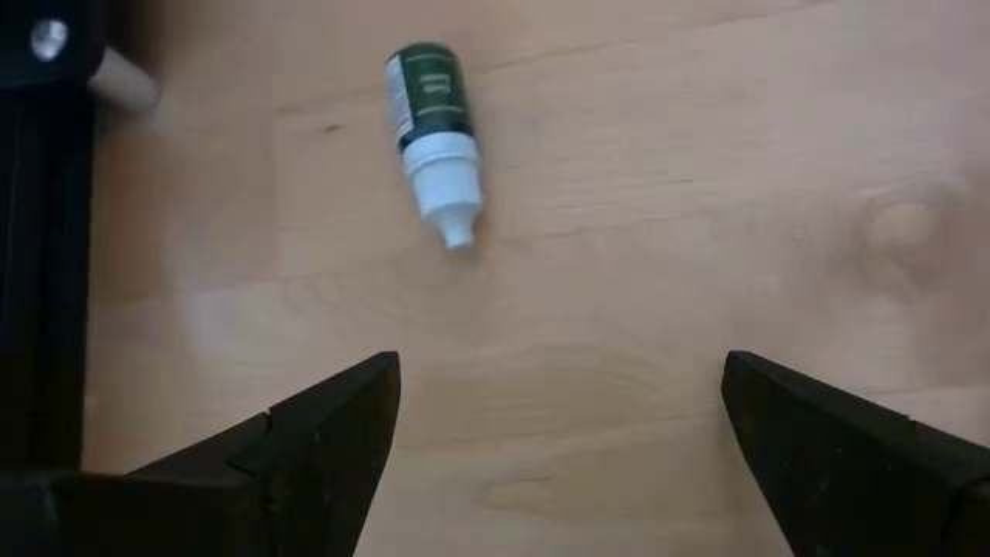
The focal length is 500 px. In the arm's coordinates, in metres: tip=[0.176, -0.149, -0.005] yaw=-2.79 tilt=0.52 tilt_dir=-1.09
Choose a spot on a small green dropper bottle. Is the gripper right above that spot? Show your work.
Small green dropper bottle: pixel (433, 138)
Where the gripper would land: (545, 371)
Gap right in the picture: about -0.025 m
Gap up in the picture: about 0.054 m
Picture right, in the arm's axes = (cos(yaw), sin(yaw)) = (cos(-2.79), sin(-2.79)) = (-0.939, -0.344)
Picture up, in the arm's axes = (-sin(yaw), cos(yaw)) = (0.344, -0.939)
Move = gap right * picture right + gap up * picture up = -0.025 * (-0.939, -0.344) + 0.054 * (0.344, -0.939) = (0.042, -0.042) m
Goal = tip + move = (0.176, -0.149) + (0.042, -0.042) = (0.218, -0.191) m
Distance to move = sqrt(0.042^2 + (-0.042)^2) = 0.059 m
Lined up (within 0.02 m)? 0.059 >= 0.02, so no
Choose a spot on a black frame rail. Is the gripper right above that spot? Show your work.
Black frame rail: pixel (37, 232)
Where the gripper would land: (545, 371)
Gap right in the picture: about -0.133 m
Gap up in the picture: about 0.036 m
Picture right, in the arm's axes = (cos(yaw), sin(yaw)) = (cos(-2.79), sin(-2.79)) = (-0.939, -0.344)
Picture up, in the arm's axes = (-sin(yaw), cos(yaw)) = (0.344, -0.939)
Move = gap right * picture right + gap up * picture up = -0.133 * (-0.939, -0.344) + 0.036 * (0.344, -0.939) = (0.137, 0.012) m
Goal = tip + move = (0.176, -0.149) + (0.137, 0.012) = (0.313, -0.137) m
Distance to move = sqrt(0.137^2 + 0.012^2) = 0.138 m
Lined up (within 0.02 m)? 0.138 >= 0.02, so no
